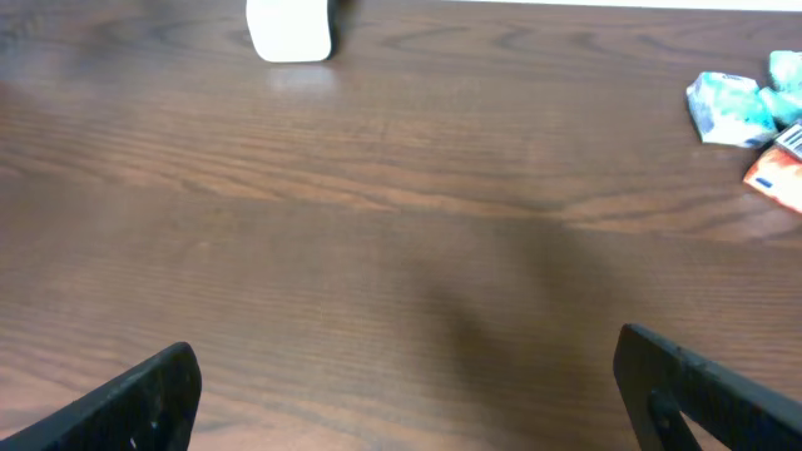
What's the physical length of the small packet located at (731,113)? Use millimetres. It's about 76 mm long.
